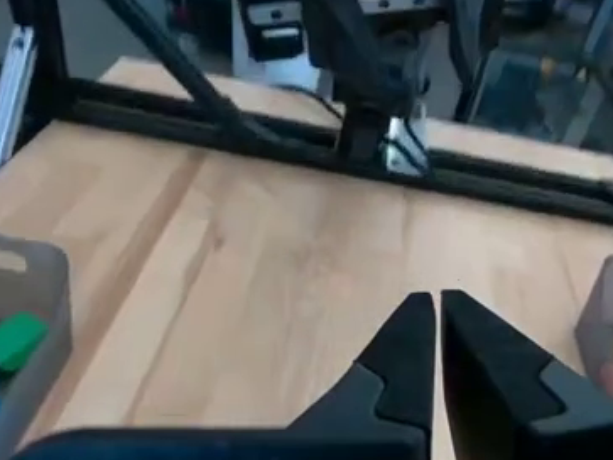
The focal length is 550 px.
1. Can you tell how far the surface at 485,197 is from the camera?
Roughly 64.4 cm.
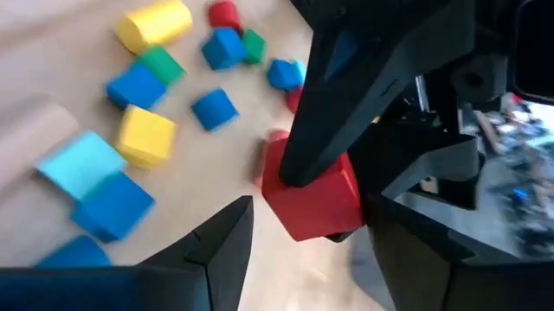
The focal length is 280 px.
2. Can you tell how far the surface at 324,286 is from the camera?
Roughly 30.6 cm.
